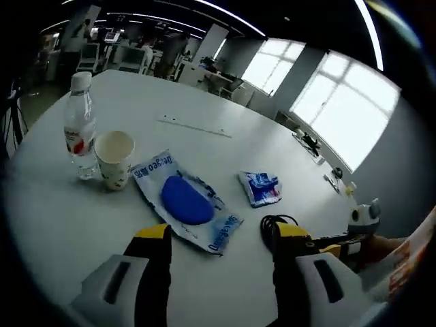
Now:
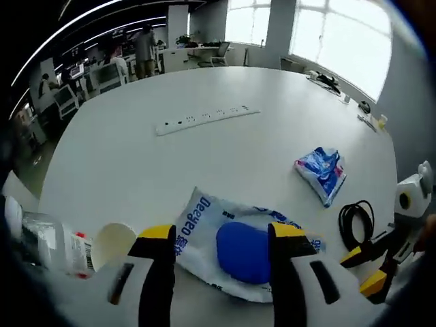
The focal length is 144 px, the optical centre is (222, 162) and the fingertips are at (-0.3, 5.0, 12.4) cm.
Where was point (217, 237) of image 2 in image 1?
[166, 181]
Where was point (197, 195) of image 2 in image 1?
[167, 154]
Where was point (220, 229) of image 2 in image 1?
[170, 177]
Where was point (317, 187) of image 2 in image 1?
[247, 189]
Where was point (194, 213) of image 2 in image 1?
[161, 161]
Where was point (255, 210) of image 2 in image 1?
[197, 179]
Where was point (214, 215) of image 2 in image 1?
[171, 169]
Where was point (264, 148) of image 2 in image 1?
[222, 156]
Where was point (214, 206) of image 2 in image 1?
[173, 165]
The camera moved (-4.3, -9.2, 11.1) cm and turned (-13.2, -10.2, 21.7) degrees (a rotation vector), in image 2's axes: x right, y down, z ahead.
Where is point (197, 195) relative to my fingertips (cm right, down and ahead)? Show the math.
Same point in image 1: (167, 154)
Lens distortion: small
With the camera's turn undone = (167, 154) rotated by (13.2, 10.2, -21.7) degrees = (188, 138)
Parallax in y = 138 - 195 = -57 px
Pixels from centre = 138 - 162 = -24 px
Depth = (focal length * move down - pixels from centre * move ahead) / parallax = (144 * (-9.2) - (-24) * 11.1) / (-57) = (-1324.8 - (-266.4)) / (-57) = -1058.4 / (-57) = 18.6 cm
Right of the camera = (x - centre x) * depth / focal length = (197 - 222) * 18.6 / 144 = -3.2 cm
Down from the camera = (y - centre y) * depth / focal length = (195 - 162) * 18.6 / 144 = 4.3 cm
Offset = (right, down, depth) - fingertips = (-3.2, 4.3, 18.6) - (-0.3, 5.0, 12.4) = (-2.9, -0.7, 6.2) cm
Between the fingers? no
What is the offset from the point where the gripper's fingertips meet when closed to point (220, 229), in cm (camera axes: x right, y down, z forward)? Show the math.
Same point in image 1: (170, 177)
Lens distortion: small
With the camera's turn undone = (170, 177) rotated by (13.2, 10.2, -21.7) degrees = (200, 157)
Parallax in y = 157 - 229 = -72 px
Pixels from centre = 157 - 162 = -5 px
Depth = (focal length * move down - pixels from centre * move ahead) / parallax = (144 * (-9.2) - (-5) * 11.1) / (-72) = (-1324.8 - (-55.5)) / (-72) = -1269.3 / (-72) = 17.6 cm
Right of the camera ~ -0.3 cm
Down from the camera ~ 8.9 cm
Offset = (right, down, depth) - fingertips = (-0.3, 8.9, 17.6) - (-0.3, 5.0, 12.4) = (0.0, 3.9, 5.2) cm
Between the fingers? no
